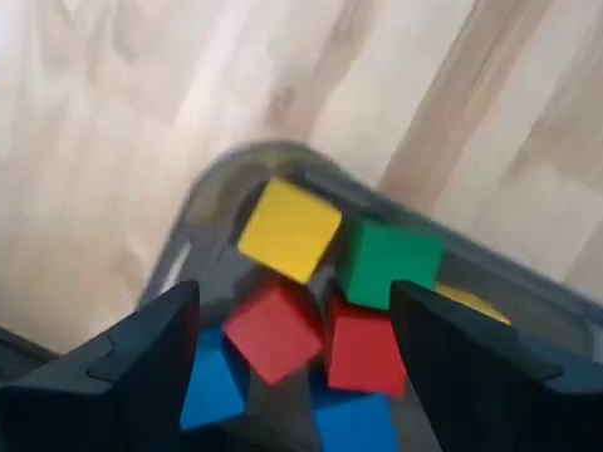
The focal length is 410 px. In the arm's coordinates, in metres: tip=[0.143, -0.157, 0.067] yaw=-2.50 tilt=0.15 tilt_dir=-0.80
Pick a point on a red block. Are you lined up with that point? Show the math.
Red block: pixel (273, 330)
Where the gripper would land: (282, 257)
Gap right in the picture ≈ -0.003 m
Gap up in the picture ≈ -0.030 m
Picture right, in the arm's axes = (cos(yaw), sin(yaw)) = (cos(-2.50), sin(-2.50)) = (-0.801, -0.598)
Picture up, in the arm's axes = (-sin(yaw), cos(yaw)) = (0.598, -0.801)
Move = gap right · picture right + gap up · picture up = -0.003 · (-0.801, -0.598) + (-0.030) · (0.598, -0.801) = (-0.016, 0.026) m
New position = tip + move = (0.143, -0.157) + (-0.016, 0.026) = (0.127, -0.131) m
Distance to move = √((-0.016)² + 0.026²) = 0.031 m
Lined up (within 0.02 m)? 0.031 ≥ 0.02, so no
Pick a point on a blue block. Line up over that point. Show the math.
Blue block: pixel (354, 425)
Where the gripper would land: (282, 257)
Gap right in the picture ≈ 0.030 m
Gap up in the picture ≈ -0.069 m
Picture right, in the arm's axes = (cos(yaw), sin(yaw)) = (cos(-2.50), sin(-2.50)) = (-0.801, -0.598)
Picture up, in the arm's axes = (-sin(yaw), cos(yaw)) = (0.598, -0.801)
Move = gap right · picture right + gap up · picture up = 0.030 · (-0.801, -0.598) + (-0.069) · (0.598, -0.801) = (-0.065, 0.037) m
New position = tip + move = (0.143, -0.157) + (-0.065, 0.037) = (0.078, -0.120) m
Distance to move = √((-0.065)² + 0.037²) = 0.075 m
Lined up before the move (within 0.02 m)? 0.075 ≥ 0.02, so no
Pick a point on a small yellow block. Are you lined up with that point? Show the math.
Small yellow block: pixel (293, 225)
Where the gripper would land: (282, 257)
Gap right in the picture ≈ 0.004 m
Gap up in the picture ≈ 0.012 m
Picture right, in the arm's axes = (cos(yaw), sin(yaw)) = (cos(-2.50), sin(-2.50)) = (-0.801, -0.598)
Picture up, in the arm's axes = (-sin(yaw), cos(yaw)) = (0.598, -0.801)
Move = gap right · picture right + gap up · picture up = 0.004 · (-0.801, -0.598) + 0.012 · (0.598, -0.801) = (0.004, -0.012) m
New position = tip + move = (0.143, -0.157) + (0.004, -0.012) = (0.147, -0.169) m
Distance to move = √(0.004² + (-0.012)²) = 0.013 m
Lined up (within 0.02 m)? 0.013 < 0.02, so yes
